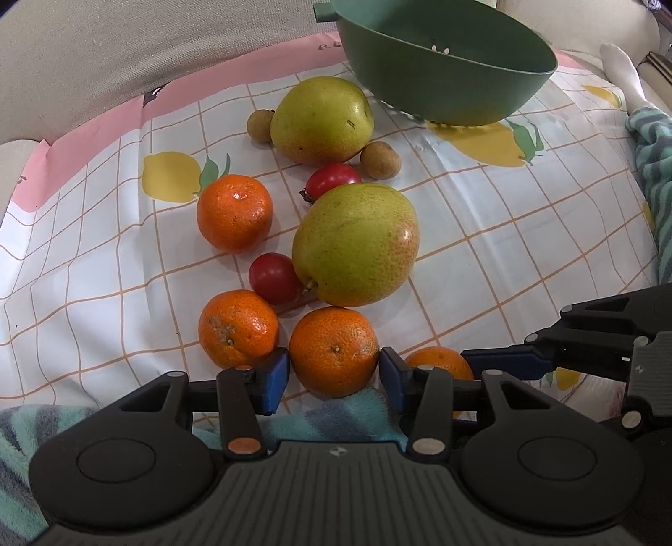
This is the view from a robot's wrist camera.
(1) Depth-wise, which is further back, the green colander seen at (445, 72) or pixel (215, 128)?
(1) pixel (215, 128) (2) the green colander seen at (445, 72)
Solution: 1
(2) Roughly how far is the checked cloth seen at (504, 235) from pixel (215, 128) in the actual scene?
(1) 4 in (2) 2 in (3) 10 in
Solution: 3
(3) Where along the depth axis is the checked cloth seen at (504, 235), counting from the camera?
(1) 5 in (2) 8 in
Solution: 2
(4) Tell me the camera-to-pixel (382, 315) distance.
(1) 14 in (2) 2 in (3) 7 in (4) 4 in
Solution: 3
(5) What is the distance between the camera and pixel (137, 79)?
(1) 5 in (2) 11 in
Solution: 2
